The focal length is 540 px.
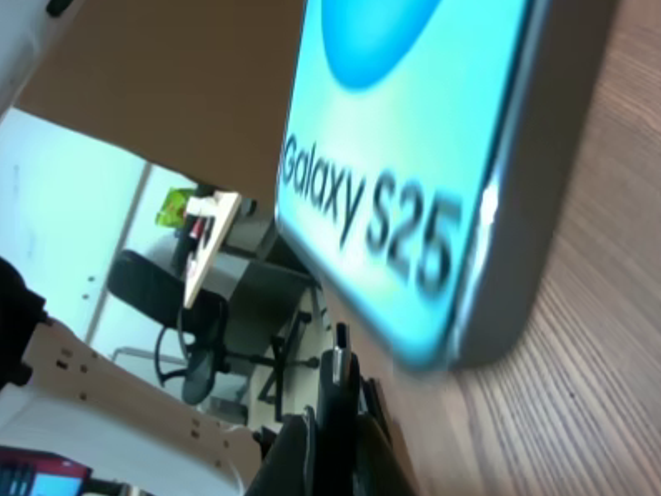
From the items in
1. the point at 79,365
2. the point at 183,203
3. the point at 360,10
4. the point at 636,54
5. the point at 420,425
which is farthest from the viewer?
the point at 183,203

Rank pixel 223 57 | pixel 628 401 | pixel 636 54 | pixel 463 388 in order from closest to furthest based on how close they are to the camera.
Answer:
1. pixel 628 401
2. pixel 636 54
3. pixel 463 388
4. pixel 223 57

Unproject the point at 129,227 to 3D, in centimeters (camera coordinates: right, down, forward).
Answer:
(-109.2, -11.3, 293.2)

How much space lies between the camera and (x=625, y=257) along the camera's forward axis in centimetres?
35.3

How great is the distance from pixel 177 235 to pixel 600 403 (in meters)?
2.687

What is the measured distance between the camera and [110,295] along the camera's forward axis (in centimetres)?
305.3

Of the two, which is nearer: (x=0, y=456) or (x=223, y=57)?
(x=223, y=57)

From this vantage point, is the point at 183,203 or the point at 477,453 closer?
the point at 477,453

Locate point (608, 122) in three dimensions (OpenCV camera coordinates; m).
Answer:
(0.208, -0.094, 0.399)

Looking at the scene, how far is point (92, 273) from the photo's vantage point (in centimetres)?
299.8

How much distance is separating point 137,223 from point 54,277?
1.786 ft

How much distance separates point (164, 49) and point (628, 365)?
26.60 inches

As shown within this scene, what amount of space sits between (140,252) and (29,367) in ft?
9.317

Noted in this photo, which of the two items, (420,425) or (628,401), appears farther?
(420,425)

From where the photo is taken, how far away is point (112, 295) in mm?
3029

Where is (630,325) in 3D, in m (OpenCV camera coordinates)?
(0.188, 0.049, 0.336)

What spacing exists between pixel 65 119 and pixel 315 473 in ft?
2.665

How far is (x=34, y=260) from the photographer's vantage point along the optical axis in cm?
288.3

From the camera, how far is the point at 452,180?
1.69 inches

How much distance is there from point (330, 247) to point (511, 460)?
377mm

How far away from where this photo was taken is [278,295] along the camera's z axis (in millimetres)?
2984

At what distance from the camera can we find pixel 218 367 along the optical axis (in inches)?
117.82

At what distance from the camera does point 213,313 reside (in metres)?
2.877
